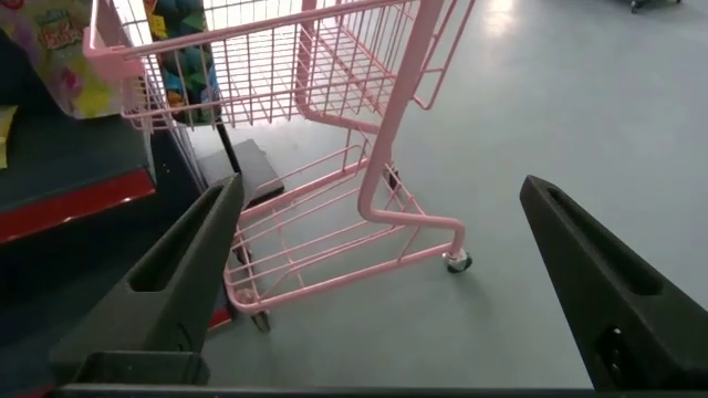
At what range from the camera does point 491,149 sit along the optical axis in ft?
4.638

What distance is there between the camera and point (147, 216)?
754 mm

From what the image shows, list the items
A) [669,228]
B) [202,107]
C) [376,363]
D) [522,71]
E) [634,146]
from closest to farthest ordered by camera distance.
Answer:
[202,107]
[376,363]
[669,228]
[634,146]
[522,71]

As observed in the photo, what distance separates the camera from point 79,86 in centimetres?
62.1

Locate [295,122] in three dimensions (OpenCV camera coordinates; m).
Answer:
(-0.241, -0.339, 1.560)

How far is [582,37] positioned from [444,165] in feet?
4.617

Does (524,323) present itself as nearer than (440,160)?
Yes

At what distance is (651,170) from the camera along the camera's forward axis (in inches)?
53.22

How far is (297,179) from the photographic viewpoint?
4.395 feet

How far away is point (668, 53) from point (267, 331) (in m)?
2.417

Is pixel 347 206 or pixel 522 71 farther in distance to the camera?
pixel 522 71

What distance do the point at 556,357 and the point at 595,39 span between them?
6.212 ft

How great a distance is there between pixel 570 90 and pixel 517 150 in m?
0.567

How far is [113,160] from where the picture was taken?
0.585 meters

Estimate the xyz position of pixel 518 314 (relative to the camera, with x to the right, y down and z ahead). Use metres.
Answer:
(0.451, 0.308, 0.982)

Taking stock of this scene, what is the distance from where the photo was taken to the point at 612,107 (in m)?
1.601

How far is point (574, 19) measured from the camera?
2.163 m

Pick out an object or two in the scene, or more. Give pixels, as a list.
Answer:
- cart (376, 144)
